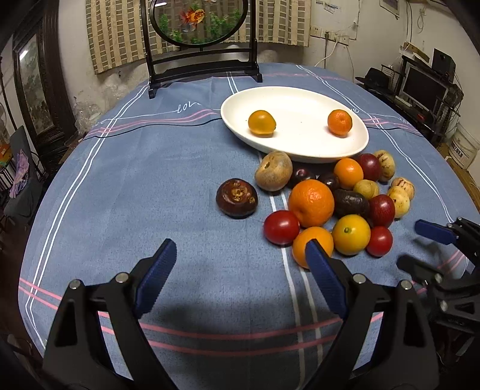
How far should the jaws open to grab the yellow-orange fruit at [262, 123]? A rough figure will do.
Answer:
Edge to edge, the yellow-orange fruit at [262, 123] spans 4 cm.
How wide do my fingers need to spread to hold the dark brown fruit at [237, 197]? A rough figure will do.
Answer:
A grasp on the dark brown fruit at [237, 197] requires a jaw opening of about 4 cm.
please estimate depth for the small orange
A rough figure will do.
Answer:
The camera is separated from the small orange by 26 cm.
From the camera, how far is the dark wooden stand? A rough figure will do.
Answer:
The dark wooden stand is at a depth of 50 cm.
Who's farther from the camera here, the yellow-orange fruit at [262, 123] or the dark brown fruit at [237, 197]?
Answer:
In this photo, of the yellow-orange fruit at [262, 123] and the dark brown fruit at [237, 197], the more distant one is the yellow-orange fruit.
